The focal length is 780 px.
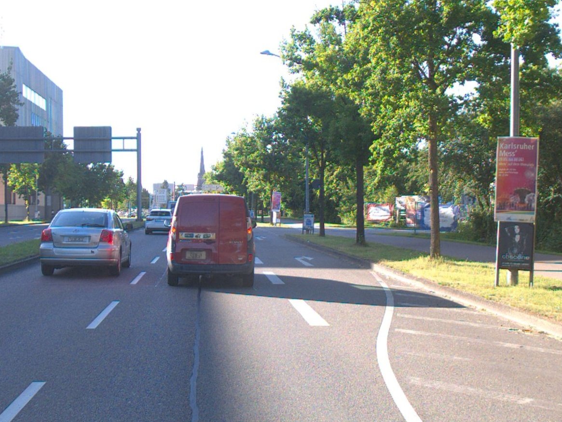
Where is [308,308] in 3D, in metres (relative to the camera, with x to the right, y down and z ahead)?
(0.42, 1.44, 12.06)

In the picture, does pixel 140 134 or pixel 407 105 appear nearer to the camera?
pixel 407 105

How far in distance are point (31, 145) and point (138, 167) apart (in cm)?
933

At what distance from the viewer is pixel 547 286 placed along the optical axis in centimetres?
1495

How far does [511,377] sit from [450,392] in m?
0.92

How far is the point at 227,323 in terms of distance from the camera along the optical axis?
10404 mm

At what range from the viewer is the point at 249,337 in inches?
366

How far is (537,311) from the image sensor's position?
11.2 m

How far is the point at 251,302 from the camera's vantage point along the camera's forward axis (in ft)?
42.2

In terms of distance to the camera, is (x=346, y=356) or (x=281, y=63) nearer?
(x=346, y=356)

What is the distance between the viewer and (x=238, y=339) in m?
9.15

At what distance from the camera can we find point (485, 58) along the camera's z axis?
60.0 ft

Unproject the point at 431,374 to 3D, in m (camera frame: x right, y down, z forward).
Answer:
(1.41, 1.46, 7.41)

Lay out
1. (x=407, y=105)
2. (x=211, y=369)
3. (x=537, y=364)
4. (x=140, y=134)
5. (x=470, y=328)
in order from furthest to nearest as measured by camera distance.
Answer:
(x=140, y=134) > (x=407, y=105) > (x=470, y=328) > (x=537, y=364) > (x=211, y=369)

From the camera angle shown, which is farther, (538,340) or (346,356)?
(538,340)

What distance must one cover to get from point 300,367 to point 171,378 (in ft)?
4.19

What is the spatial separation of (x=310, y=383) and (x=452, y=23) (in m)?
13.0

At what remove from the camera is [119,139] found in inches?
2604

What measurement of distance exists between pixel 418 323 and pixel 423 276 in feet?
20.7

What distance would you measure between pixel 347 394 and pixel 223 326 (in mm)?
3842

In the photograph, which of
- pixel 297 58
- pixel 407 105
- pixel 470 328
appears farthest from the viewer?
pixel 297 58

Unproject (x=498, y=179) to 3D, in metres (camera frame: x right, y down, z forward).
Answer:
(4.27, -0.58, 15.62)

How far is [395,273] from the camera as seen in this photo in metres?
18.9
